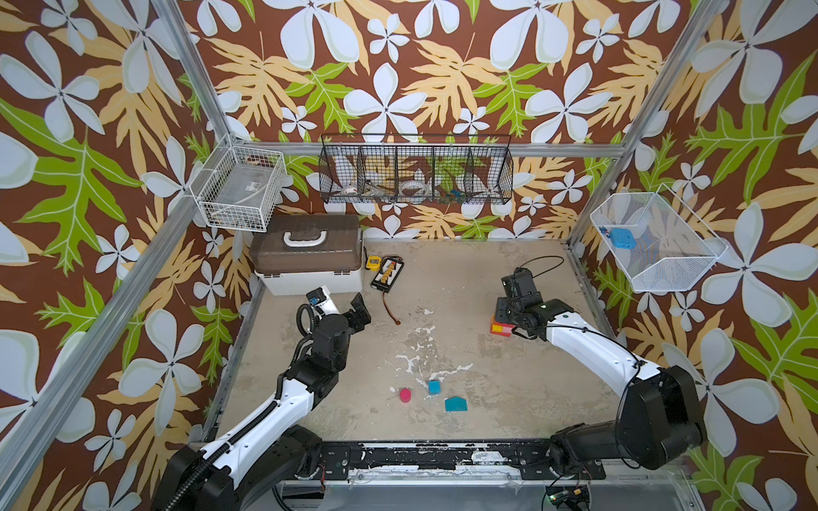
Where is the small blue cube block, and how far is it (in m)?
(435, 387), 0.869 m
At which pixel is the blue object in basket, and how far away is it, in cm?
(624, 238), 87.4 cm
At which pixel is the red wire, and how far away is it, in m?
(397, 321), 1.001 m
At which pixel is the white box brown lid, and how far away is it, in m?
(332, 250), 0.890 m
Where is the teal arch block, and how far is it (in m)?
(453, 404), 0.851 m
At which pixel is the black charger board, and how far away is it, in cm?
(392, 265), 112.8 cm
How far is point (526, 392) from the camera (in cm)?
86.8
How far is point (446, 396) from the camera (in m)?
0.86
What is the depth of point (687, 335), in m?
0.75
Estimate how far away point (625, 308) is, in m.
0.97
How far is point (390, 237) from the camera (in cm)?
126.6
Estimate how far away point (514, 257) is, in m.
1.19
